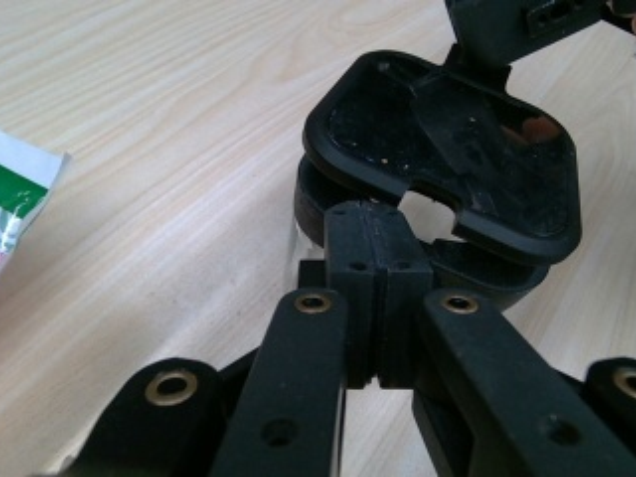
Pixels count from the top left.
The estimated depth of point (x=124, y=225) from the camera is 20 centimetres.
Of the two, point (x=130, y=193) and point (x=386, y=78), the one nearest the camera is point (x=386, y=78).
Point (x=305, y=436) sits 5 centimetres from the camera.
